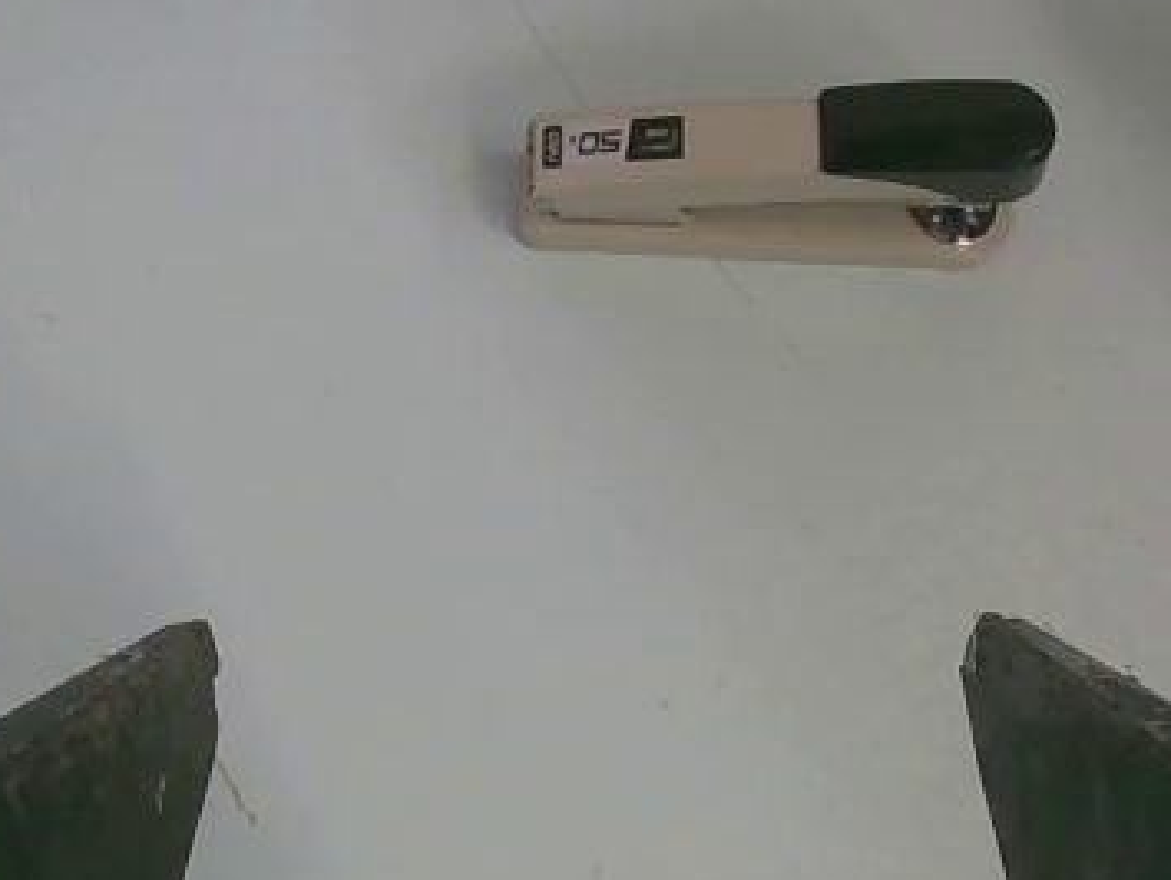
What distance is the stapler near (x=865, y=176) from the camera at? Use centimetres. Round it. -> The stapler near (x=865, y=176) sits about 35 cm away.
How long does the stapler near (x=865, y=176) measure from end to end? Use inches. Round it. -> That's around 6 in.
